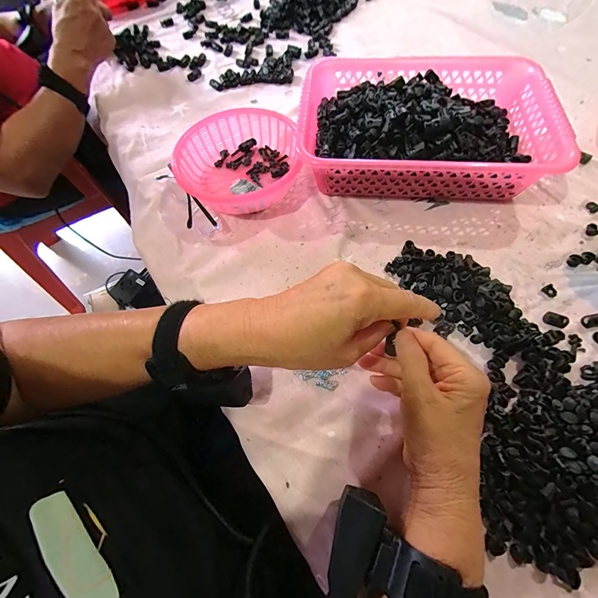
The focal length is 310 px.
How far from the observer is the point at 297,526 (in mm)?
267

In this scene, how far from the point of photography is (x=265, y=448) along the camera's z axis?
0.958 feet

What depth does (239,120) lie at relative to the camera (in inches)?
17.42

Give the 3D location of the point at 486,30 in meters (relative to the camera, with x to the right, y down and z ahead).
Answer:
(0.354, -0.508, 0.587)

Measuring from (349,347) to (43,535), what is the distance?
0.225 metres

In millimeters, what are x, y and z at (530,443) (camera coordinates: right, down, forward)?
(201, 125, 269)

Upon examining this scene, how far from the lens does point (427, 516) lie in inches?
8.39

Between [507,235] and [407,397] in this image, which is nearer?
[407,397]

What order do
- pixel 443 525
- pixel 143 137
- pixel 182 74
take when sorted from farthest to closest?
pixel 182 74
pixel 143 137
pixel 443 525

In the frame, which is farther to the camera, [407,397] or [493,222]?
[493,222]

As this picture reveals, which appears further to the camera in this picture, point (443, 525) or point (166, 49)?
point (166, 49)

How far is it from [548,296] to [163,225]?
46.5 centimetres

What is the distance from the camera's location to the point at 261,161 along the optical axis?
44.8cm

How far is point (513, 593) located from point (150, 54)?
892mm

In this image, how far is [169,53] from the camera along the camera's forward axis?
0.603 m

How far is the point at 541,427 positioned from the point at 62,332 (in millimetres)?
410

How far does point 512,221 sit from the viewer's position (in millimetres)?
387

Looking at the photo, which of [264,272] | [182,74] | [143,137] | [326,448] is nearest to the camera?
[326,448]

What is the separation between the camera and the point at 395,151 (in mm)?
360

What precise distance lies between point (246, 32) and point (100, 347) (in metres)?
0.680

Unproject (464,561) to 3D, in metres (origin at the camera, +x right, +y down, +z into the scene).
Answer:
(0.104, 0.165, 0.196)

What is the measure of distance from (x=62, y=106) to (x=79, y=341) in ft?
1.551

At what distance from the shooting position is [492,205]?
39.8 cm
